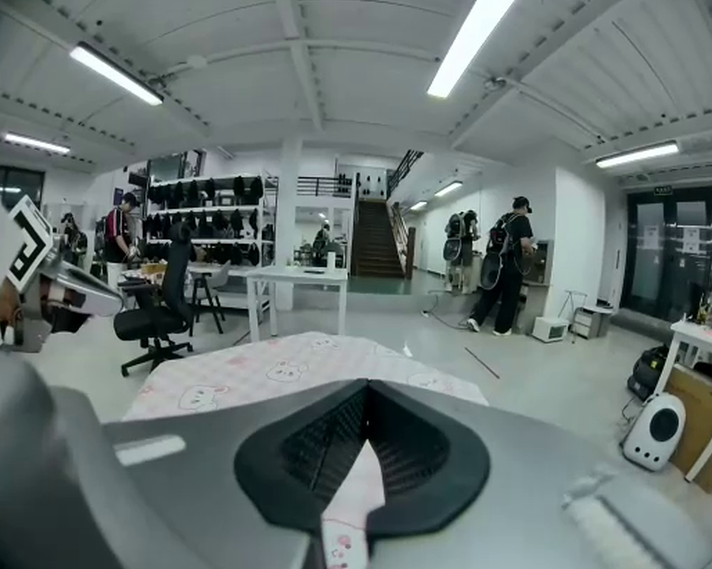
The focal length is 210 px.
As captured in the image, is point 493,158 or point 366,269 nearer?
point 493,158

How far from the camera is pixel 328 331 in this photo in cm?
237.7

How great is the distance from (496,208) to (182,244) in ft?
14.201

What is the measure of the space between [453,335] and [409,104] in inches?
113.52

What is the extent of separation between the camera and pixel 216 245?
2449 millimetres

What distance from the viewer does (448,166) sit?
3567 millimetres

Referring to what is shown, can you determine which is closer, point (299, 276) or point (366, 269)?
point (299, 276)

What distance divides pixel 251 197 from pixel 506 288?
3309mm

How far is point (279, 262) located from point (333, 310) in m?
1.081

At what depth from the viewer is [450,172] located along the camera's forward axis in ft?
12.522

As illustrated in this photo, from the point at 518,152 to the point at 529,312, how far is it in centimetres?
252.0

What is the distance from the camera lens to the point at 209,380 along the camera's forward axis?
1.163 ft

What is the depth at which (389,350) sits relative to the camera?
0.528 meters

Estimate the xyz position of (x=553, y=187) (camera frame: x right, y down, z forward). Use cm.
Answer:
(259.6, -128.6, 193.0)

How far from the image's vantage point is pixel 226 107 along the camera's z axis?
2.050 m

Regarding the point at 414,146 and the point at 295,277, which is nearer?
the point at 295,277

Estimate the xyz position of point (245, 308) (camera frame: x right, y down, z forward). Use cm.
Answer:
(-147.3, 31.7, 263.6)

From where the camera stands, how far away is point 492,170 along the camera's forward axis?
3124 mm

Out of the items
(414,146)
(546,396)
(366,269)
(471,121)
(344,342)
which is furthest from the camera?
(366,269)

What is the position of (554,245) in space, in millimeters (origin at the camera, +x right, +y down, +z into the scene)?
(2571, -496, 2022)

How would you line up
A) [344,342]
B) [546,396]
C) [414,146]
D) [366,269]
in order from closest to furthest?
[344,342] < [546,396] < [414,146] < [366,269]

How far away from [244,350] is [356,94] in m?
2.820

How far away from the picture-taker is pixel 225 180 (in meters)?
2.270
